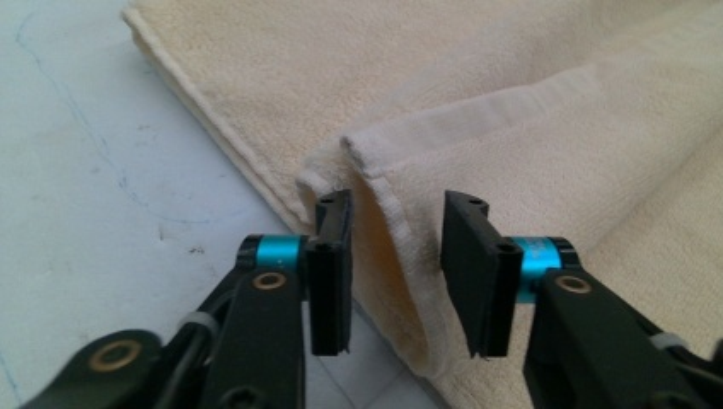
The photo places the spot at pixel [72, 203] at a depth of 13.7 cm.
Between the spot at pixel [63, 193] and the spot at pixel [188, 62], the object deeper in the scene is the spot at pixel [188, 62].
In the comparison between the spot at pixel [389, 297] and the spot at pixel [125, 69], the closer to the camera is the spot at pixel [389, 297].
